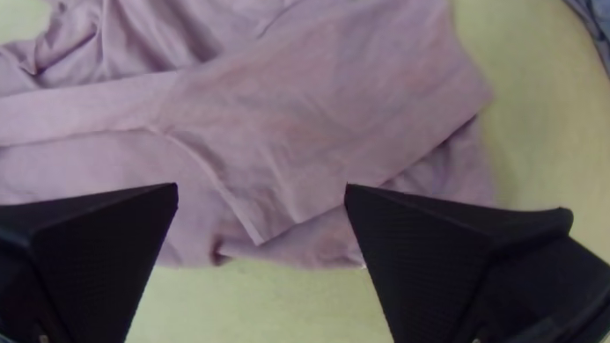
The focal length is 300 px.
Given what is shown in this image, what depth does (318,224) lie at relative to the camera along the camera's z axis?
168 millimetres

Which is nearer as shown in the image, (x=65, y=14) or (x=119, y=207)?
(x=119, y=207)

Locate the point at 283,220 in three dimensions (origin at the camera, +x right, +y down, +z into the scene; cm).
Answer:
(-1.1, 2.7, 16.4)

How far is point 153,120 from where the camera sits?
0.490 feet

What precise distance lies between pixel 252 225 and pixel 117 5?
7.15 inches

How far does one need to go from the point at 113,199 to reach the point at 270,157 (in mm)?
100

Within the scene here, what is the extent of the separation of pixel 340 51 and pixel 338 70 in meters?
0.011

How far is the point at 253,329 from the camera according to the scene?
177 mm

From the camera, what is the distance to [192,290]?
0.178m

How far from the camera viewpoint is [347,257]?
0.169 m

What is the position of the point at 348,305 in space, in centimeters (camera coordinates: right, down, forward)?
(2.8, 8.3, 17.2)

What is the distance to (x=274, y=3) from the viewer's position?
0.520 feet

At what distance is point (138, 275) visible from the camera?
0.079 metres

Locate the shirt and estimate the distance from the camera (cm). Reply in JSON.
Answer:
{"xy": [299, 107], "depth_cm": 15.9}

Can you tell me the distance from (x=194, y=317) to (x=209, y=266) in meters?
0.046

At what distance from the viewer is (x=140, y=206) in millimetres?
79

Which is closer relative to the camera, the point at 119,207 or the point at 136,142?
the point at 119,207

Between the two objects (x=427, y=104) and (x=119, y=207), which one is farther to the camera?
(x=427, y=104)
